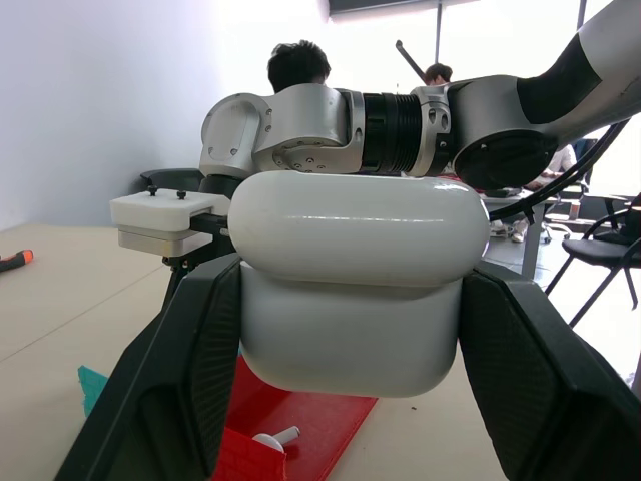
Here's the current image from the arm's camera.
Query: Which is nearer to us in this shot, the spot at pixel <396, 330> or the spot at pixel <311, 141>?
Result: The spot at pixel <396, 330>.
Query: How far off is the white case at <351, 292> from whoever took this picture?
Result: 8.5 centimeters.
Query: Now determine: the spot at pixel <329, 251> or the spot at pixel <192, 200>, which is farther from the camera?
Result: The spot at pixel <192, 200>.
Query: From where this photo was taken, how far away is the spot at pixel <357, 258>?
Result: 7.8 centimeters.
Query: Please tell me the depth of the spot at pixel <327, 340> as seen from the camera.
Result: 8.6 centimeters.
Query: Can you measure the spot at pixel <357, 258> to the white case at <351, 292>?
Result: 1.0 centimeters.
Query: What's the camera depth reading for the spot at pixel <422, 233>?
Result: 7.7 centimeters.
